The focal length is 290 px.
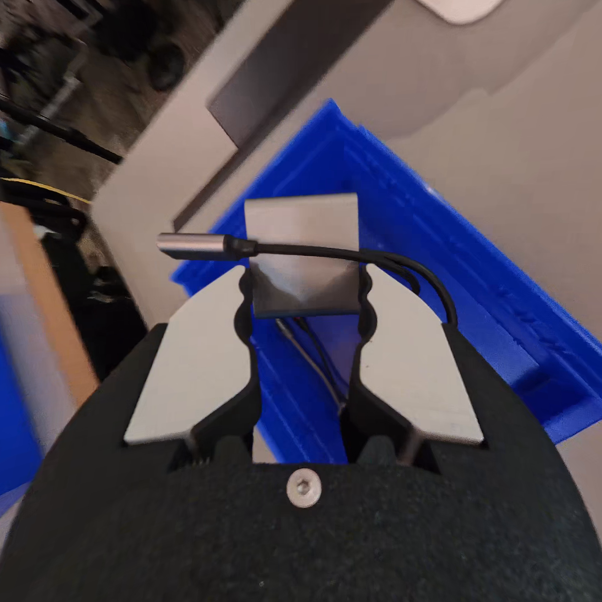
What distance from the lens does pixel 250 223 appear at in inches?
5.23

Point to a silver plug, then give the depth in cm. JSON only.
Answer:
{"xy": [193, 245], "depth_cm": 12.2}

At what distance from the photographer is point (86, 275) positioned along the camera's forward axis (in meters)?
0.881

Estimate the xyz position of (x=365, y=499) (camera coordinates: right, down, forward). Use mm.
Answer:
(11, 33, 49)

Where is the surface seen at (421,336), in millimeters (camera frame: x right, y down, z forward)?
(37, 10, 86)

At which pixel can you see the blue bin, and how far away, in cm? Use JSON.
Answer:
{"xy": [486, 318], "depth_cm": 25.7}

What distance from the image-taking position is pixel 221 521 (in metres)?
0.047

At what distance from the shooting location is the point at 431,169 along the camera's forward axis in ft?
0.917

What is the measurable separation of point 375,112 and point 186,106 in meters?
0.285

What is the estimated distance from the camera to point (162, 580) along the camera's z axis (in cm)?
4.2

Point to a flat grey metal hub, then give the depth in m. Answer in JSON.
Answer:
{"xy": [301, 243], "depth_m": 0.133}

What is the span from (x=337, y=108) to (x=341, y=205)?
138 millimetres

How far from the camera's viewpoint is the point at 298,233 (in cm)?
13.2

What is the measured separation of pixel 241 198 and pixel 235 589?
246 mm

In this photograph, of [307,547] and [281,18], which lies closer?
[307,547]

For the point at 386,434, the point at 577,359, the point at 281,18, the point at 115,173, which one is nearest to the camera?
the point at 386,434

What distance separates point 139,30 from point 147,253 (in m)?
1.747

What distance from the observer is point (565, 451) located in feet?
0.772

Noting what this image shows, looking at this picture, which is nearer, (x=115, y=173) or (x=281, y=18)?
(x=281, y=18)

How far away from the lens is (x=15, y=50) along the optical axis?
175.9cm
